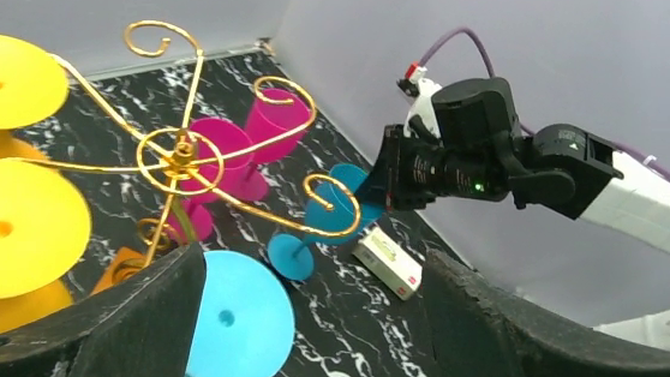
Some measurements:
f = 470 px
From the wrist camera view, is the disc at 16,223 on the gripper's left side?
Yes
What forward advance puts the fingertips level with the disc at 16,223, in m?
~0.047 meters
